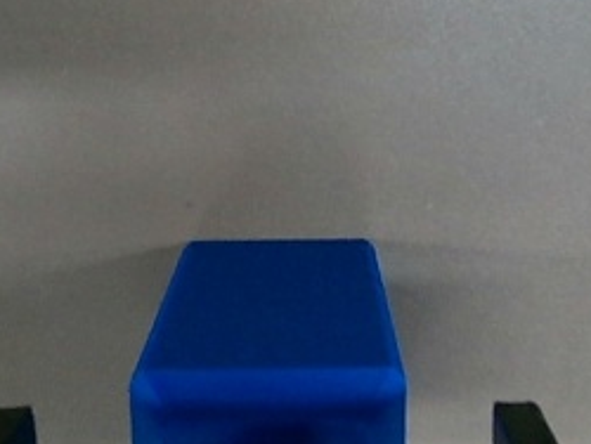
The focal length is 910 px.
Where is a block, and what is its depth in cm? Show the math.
Location: (268, 390)
Endpoints: (133, 435), (403, 435)
Apparent span = 403 - 133 = 270 px
Physical span ≈ 4.4 cm
Distance = focal length × physical span / apparent span = 910 × 4.4 / 270 = 14.8 cm
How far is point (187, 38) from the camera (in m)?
0.208
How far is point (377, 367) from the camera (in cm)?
15.2
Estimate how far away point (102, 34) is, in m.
0.207
